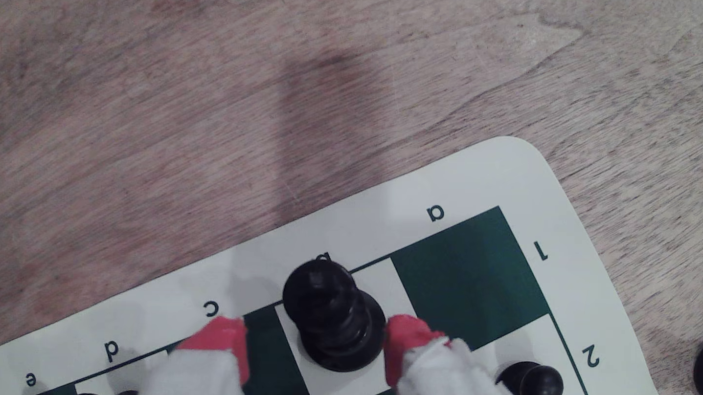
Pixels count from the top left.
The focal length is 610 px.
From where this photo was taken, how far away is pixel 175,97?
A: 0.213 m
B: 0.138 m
A
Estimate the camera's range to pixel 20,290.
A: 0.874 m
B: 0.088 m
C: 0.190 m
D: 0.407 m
C
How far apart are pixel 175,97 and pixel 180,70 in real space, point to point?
0.012 m
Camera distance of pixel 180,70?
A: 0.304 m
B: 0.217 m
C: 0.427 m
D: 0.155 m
B
